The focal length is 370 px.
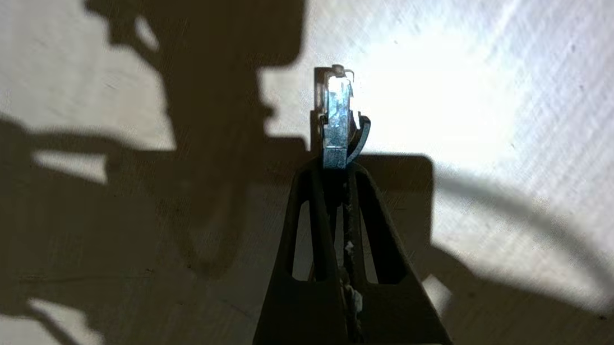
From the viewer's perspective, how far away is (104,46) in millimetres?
115

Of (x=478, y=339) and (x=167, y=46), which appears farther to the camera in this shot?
(x=478, y=339)

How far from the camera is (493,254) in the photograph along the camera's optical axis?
0.132 m

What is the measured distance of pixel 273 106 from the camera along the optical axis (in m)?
0.119

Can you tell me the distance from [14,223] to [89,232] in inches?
1.21

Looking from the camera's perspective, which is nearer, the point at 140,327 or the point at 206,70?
the point at 206,70

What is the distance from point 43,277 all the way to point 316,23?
0.479ft

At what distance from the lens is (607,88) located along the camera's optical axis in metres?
0.112

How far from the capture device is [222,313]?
146 mm

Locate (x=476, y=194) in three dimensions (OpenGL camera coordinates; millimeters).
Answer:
(58, -8, -125)

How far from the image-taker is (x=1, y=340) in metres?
0.158

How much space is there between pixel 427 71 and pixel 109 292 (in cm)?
14.6

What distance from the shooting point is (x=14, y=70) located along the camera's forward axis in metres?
0.120

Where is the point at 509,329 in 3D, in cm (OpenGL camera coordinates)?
(7.9, -6.1, -14.1)

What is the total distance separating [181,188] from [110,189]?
0.089ft

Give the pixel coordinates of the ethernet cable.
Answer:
(336, 115)

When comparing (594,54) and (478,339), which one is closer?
(594,54)

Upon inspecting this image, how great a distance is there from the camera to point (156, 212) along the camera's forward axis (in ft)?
0.436
